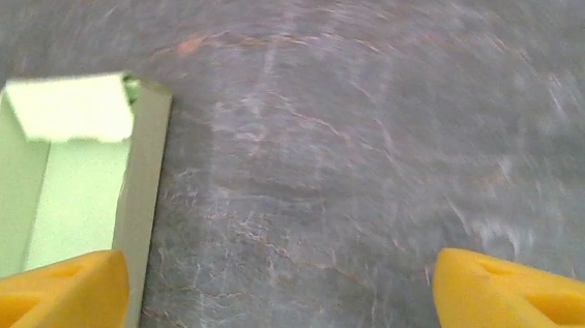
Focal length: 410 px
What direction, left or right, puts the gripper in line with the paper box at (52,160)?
left

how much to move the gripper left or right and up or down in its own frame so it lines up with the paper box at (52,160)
left 16.0 centimetres; down 7.9 centimetres

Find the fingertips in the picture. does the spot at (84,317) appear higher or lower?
lower

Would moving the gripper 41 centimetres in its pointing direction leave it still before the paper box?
no

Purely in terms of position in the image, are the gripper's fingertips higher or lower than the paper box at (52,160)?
lower

